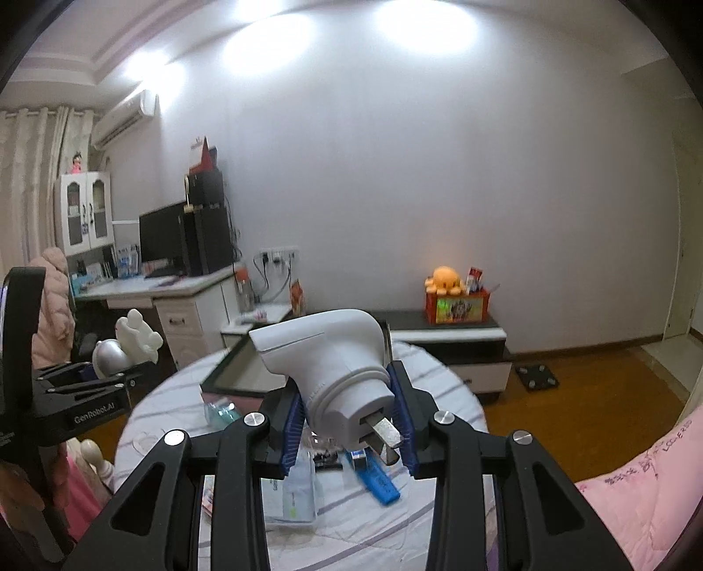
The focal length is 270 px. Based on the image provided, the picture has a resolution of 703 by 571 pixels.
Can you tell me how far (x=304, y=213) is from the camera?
148.9 cm

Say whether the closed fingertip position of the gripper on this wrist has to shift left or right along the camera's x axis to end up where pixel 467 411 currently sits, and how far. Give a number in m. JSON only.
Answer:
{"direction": "right", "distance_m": 0.172}

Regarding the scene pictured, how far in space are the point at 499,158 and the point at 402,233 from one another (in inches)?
29.71

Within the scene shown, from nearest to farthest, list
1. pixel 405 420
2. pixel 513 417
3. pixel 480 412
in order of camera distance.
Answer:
pixel 405 420 < pixel 480 412 < pixel 513 417

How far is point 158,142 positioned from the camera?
4.729 ft

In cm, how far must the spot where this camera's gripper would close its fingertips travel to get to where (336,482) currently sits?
20.3

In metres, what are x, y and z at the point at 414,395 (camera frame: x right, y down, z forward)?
(0.024, 0.032, 0.087)

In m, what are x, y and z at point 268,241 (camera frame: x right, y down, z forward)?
(-0.472, -0.358, 1.569)

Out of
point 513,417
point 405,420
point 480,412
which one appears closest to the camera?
point 405,420

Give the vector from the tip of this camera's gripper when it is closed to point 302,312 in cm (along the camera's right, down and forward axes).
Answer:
(-24.9, 3.1, 137.6)

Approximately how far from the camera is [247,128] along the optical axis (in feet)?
4.44

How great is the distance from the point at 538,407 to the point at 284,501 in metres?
1.50

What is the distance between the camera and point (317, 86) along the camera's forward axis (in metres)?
1.22

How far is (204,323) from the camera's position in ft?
4.04

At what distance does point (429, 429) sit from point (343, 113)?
1.62 m

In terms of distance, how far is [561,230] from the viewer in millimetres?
1267

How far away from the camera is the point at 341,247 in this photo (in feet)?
5.00

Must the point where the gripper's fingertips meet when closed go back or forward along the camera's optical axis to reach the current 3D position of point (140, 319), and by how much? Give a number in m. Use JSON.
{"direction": "forward", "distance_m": 0.053}

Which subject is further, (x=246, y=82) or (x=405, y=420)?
(x=246, y=82)

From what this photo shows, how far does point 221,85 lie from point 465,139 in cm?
161.3

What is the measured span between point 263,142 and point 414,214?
0.99 metres

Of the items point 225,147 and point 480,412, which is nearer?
point 480,412

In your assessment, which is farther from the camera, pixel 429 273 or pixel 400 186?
pixel 429 273

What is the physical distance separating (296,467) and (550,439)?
1316 mm

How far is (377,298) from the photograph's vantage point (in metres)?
1.59

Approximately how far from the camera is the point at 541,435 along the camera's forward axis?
93.9 centimetres

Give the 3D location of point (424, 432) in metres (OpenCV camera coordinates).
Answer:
(0.023, 0.038, 0.070)
